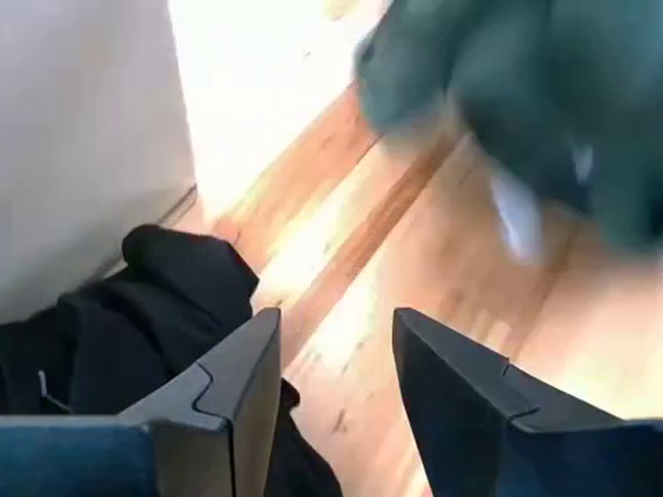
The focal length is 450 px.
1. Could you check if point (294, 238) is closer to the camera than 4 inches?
no
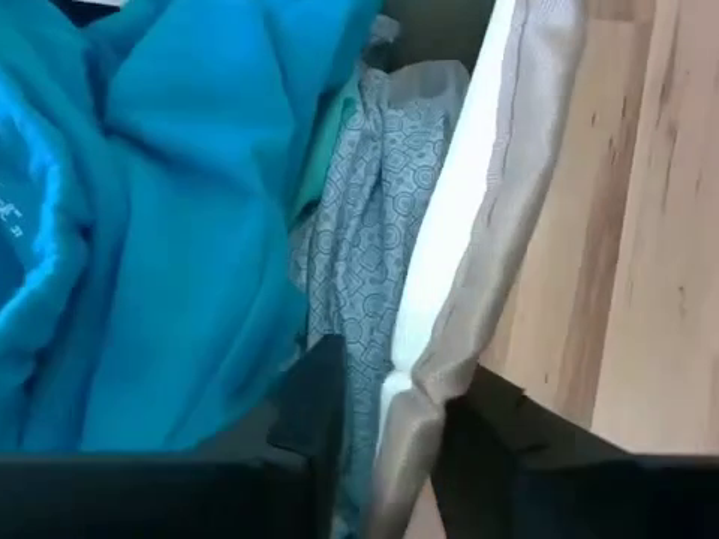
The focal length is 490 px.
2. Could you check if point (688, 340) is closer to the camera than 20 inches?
yes
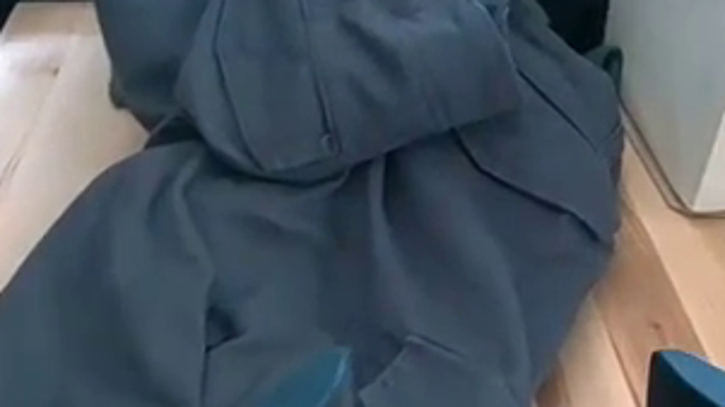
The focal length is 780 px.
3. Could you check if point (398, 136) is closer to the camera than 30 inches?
yes
